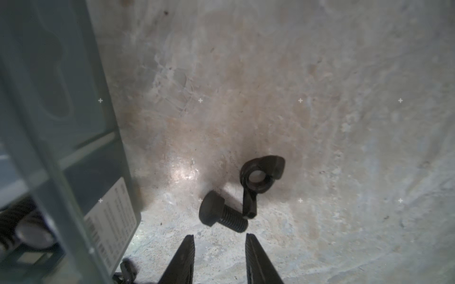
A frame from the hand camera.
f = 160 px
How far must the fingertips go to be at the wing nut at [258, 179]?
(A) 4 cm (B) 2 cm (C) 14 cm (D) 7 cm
(A)
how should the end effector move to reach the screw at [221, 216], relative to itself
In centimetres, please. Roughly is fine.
Left: 0 cm, up: 1 cm and forward: 1 cm
